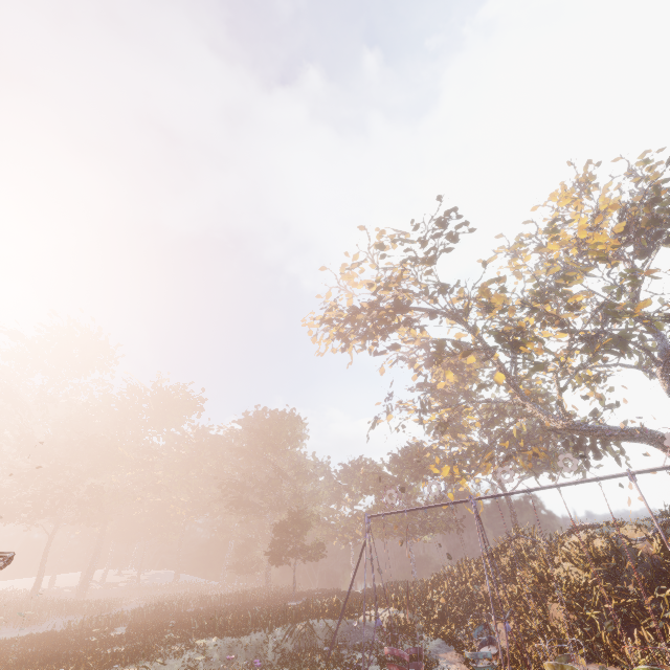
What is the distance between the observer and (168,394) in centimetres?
6469

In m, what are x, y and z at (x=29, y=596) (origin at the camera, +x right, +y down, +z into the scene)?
(-37.75, 32.31, 41.44)

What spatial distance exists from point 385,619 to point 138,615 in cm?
2329

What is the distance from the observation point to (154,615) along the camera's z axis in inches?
1184

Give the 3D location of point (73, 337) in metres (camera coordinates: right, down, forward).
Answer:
(-45.34, 0.45, 58.16)

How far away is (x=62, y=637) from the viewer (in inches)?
854

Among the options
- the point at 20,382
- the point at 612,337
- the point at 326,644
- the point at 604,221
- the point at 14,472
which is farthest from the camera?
the point at 20,382

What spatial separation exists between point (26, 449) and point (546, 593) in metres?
60.9

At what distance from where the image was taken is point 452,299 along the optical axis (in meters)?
27.5

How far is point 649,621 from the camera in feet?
46.8

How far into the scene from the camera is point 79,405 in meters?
60.1

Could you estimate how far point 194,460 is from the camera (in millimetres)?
61562

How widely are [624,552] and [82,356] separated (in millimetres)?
71099

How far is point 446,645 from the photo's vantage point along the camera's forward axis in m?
17.2

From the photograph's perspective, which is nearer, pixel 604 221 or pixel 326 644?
pixel 326 644

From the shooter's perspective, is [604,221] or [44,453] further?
[44,453]

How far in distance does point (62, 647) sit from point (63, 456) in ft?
140

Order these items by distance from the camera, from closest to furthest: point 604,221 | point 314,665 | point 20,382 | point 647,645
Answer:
point 647,645
point 314,665
point 604,221
point 20,382

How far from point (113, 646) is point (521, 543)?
2831 centimetres

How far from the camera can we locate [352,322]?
28.3 metres

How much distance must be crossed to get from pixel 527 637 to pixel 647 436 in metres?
14.7

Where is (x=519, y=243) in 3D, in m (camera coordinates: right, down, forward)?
(14.41, -7.14, 26.12)

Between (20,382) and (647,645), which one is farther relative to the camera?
(20,382)
